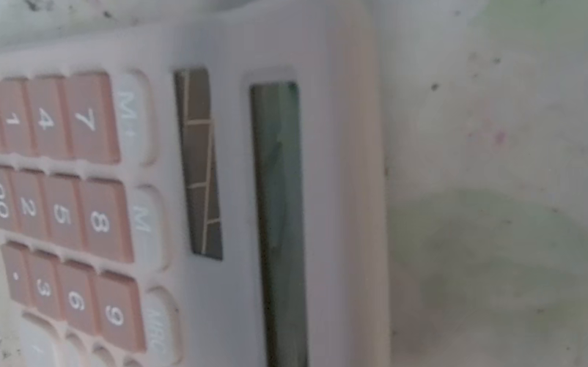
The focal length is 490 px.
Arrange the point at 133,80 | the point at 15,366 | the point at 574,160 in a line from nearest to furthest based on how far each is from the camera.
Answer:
the point at 574,160 → the point at 133,80 → the point at 15,366

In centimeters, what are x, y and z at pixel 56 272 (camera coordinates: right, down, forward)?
(-6.7, 2.5, 14.7)

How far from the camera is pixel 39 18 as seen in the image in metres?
0.155

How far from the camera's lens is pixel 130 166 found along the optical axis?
4.64 inches

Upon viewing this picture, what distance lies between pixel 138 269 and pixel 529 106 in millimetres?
93

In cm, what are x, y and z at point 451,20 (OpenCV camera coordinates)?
(3.1, -2.9, 9.8)

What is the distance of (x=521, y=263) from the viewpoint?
9.7cm

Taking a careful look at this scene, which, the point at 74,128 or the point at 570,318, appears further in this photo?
the point at 74,128

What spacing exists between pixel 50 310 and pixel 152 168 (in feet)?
0.234

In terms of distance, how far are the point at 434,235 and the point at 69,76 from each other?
0.095 metres

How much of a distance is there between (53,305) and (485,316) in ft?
0.406

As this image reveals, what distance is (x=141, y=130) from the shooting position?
0.366 ft

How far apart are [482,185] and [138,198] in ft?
0.245

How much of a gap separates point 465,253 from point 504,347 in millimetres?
21

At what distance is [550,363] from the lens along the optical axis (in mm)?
97

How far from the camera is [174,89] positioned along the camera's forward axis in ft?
0.343

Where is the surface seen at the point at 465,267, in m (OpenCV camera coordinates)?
(0.037, 0.017, 0.103)

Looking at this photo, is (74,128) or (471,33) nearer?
(471,33)

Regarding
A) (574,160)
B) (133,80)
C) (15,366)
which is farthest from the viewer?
(15,366)

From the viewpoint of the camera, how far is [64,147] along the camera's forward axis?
135 millimetres

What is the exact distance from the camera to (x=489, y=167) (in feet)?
0.322

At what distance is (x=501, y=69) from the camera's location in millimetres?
95

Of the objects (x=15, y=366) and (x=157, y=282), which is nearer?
(x=157, y=282)
